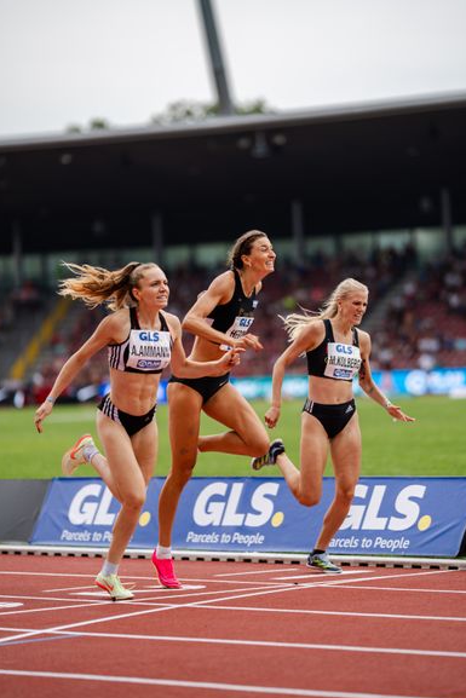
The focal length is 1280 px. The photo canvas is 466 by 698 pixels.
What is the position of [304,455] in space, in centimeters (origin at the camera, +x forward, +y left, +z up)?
(1085, -60, -90)

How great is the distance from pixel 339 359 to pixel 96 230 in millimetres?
53052

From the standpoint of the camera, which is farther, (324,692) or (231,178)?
(231,178)

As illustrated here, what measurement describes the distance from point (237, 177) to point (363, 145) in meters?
7.14

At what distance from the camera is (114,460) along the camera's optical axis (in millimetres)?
9492

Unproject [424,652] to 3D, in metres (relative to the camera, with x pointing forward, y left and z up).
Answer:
(6.87, -1.02, -1.63)

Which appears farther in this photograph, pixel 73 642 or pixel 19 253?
pixel 19 253

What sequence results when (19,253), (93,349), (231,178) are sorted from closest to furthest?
(93,349)
(231,178)
(19,253)

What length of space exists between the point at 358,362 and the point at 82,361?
277cm

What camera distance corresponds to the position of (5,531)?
13.9m

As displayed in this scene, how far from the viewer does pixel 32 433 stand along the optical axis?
1210 inches

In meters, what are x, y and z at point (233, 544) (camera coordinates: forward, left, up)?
(12.46, 0.00, -1.91)

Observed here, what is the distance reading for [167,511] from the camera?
33.9ft

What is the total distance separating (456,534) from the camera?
11388 mm

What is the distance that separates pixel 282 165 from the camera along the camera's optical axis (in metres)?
49.6

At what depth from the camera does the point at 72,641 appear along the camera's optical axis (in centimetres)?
752

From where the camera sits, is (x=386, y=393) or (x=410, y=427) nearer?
(x=410, y=427)

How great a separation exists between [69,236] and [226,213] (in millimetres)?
9326

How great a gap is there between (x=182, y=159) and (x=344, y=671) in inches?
1674

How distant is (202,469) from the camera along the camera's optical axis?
1975 cm

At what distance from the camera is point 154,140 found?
44843 mm

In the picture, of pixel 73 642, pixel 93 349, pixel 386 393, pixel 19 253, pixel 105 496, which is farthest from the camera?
pixel 19 253

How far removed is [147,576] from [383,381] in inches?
1260
